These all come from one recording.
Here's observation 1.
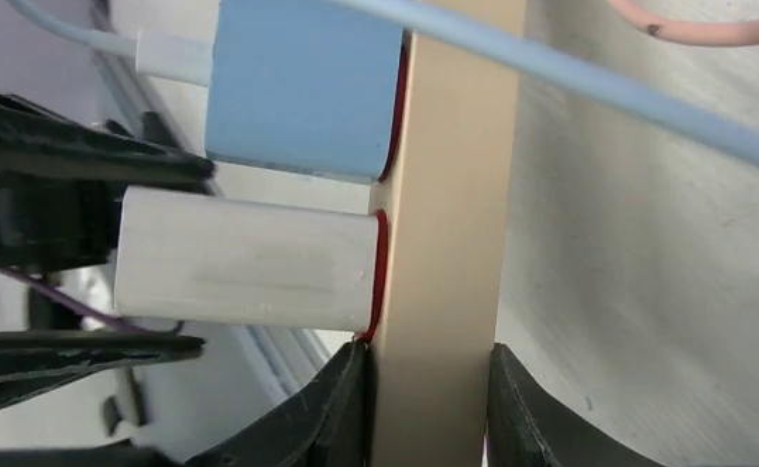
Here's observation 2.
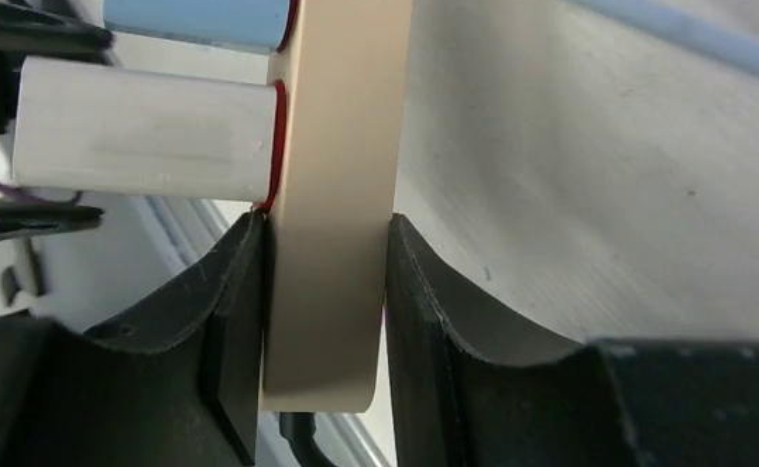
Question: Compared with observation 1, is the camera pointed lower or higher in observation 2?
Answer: lower

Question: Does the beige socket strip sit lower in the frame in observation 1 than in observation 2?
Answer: yes

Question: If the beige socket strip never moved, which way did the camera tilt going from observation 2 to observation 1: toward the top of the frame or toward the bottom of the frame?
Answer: toward the top of the frame

